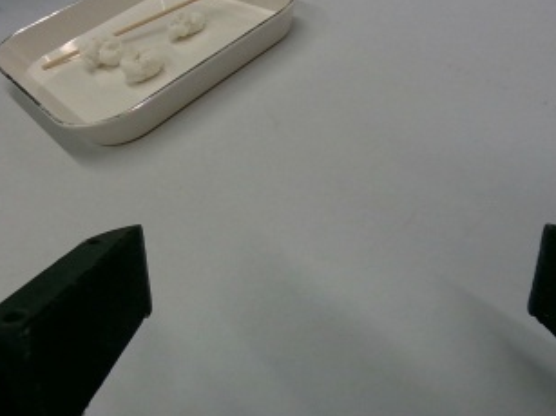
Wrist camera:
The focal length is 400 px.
How far back from the lens is the spot at pixel (209, 306)?
about 129 millimeters
Checking: how far is the spot at pixel (267, 252) from my camera right now?
about 137 millimeters
Which one is deeper in the image, the spot at pixel (17, 56) or the spot at pixel (308, 395)?
the spot at pixel (17, 56)
Depth reading at the spot at pixel (399, 257)?
about 125 millimeters
Estimate depth: the spot at pixel (189, 353).
about 120 millimeters
Report the point-to-point distance between the spot at pixel (267, 252) and the spot at pixel (17, 56).
about 229 millimeters
